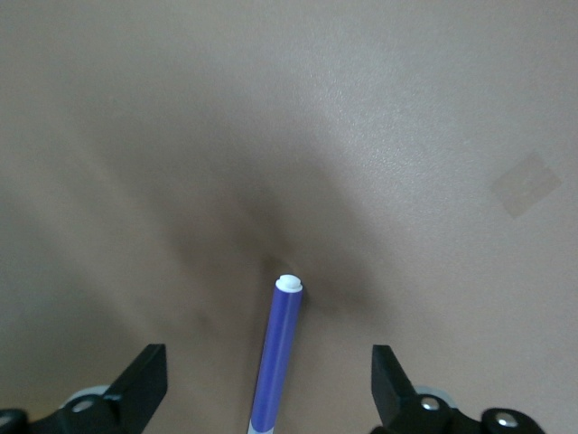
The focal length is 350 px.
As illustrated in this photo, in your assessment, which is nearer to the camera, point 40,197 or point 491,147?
point 491,147

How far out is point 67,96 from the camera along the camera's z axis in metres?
0.187

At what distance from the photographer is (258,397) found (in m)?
0.206

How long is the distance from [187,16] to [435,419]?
0.651 feet

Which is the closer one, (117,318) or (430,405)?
(430,405)

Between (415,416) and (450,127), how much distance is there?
135mm

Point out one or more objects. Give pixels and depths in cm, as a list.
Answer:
- purple pen [275, 357]: 19.8 cm

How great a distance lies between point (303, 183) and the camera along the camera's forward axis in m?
0.187

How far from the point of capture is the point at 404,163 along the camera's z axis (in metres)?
0.181

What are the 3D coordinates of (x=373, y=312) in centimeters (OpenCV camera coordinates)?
(4.6, 5.2, 19.8)

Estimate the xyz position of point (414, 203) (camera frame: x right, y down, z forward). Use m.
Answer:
(0.064, -0.009, 0.184)

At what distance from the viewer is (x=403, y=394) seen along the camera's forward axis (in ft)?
0.372

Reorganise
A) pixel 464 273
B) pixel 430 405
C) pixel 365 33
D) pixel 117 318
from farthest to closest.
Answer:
1. pixel 117 318
2. pixel 464 273
3. pixel 365 33
4. pixel 430 405

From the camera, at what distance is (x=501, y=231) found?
0.184m

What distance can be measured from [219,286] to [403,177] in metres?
0.119

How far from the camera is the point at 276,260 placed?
19.7 centimetres

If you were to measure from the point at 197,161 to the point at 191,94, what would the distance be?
1.36 inches

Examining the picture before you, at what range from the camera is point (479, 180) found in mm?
179
